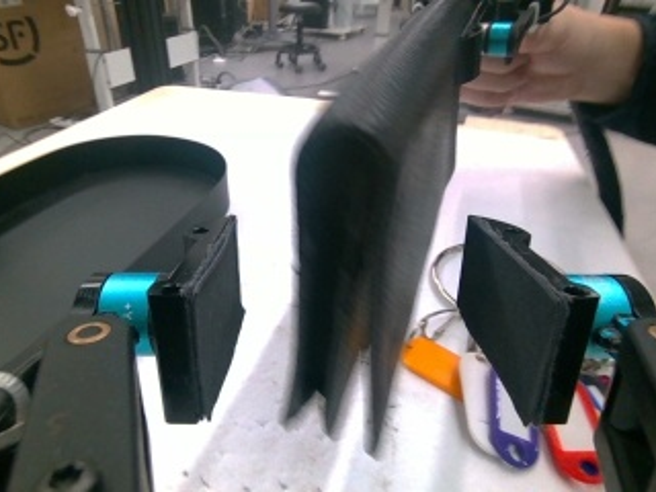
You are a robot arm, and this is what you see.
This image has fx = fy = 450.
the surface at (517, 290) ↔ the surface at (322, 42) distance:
4420 mm.
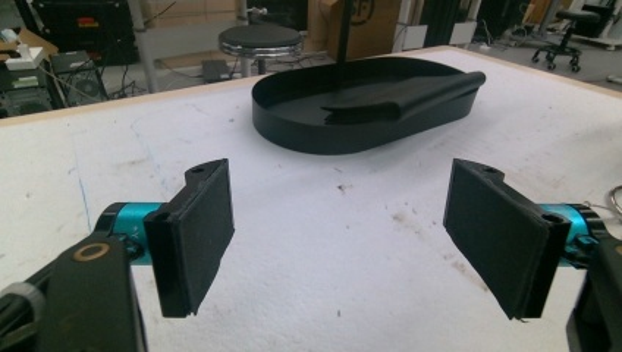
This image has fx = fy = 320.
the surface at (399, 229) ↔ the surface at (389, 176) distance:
63 mm.
